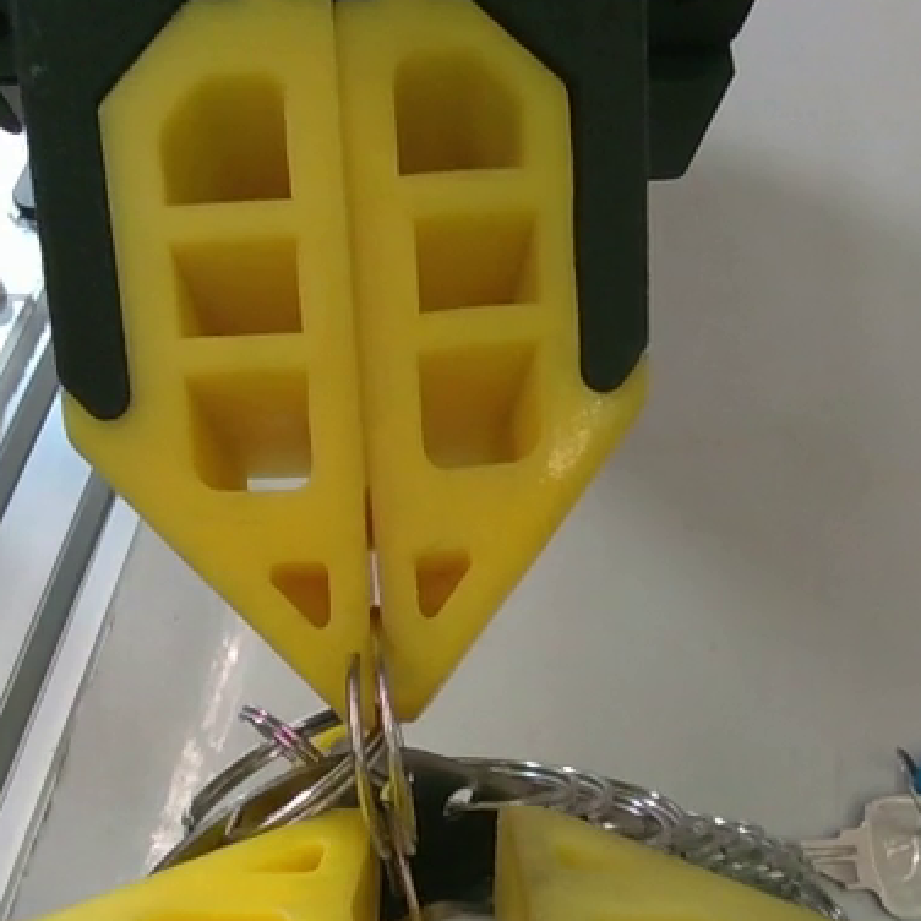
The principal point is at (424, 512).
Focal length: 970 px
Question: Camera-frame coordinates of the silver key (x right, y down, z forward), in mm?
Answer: (97, 73, 201)

